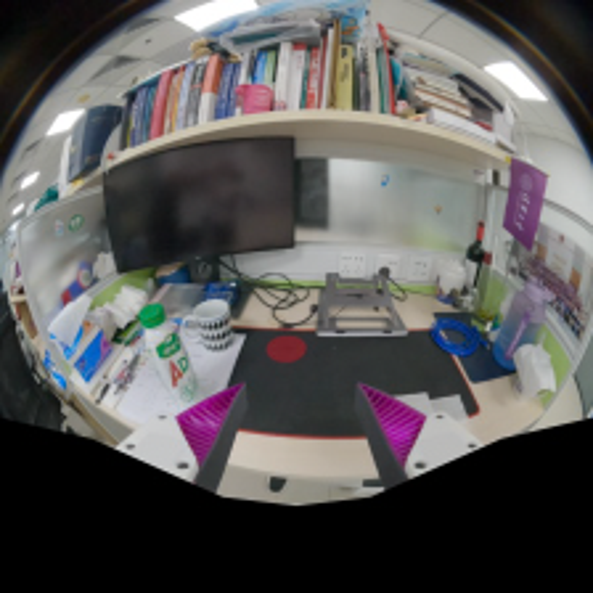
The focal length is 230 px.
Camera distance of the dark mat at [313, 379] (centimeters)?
43.1 centimeters.
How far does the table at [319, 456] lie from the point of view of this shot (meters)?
0.288 meters.
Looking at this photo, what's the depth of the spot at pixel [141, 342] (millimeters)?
478 millimeters.
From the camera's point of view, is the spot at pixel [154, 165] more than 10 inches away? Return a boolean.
True
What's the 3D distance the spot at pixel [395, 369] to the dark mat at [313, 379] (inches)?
7.0 inches.
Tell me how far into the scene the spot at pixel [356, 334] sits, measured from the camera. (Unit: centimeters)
54.2 centimeters.
